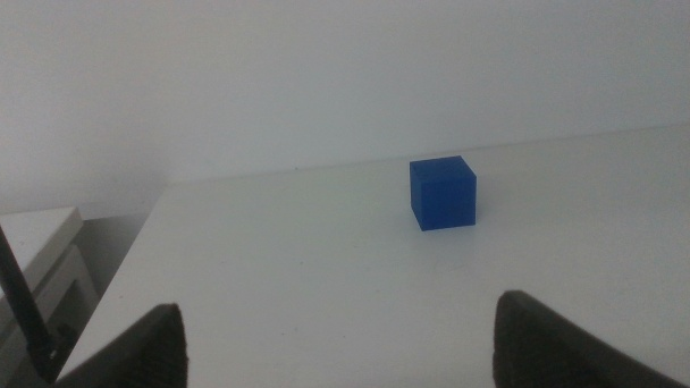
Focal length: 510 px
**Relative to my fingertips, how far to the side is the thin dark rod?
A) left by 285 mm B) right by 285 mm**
A

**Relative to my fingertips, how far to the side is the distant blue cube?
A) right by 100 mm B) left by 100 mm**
A

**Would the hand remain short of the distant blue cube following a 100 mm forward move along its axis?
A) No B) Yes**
B

